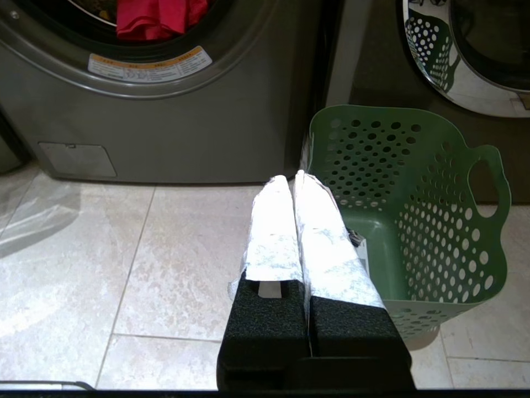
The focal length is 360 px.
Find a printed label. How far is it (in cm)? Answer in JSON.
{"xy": [163, 71], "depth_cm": 70.5}
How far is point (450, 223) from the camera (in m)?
0.624
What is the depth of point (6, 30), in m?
0.638
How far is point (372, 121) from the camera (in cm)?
69.1
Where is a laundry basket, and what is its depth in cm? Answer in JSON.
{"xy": [394, 159], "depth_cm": 75.3}
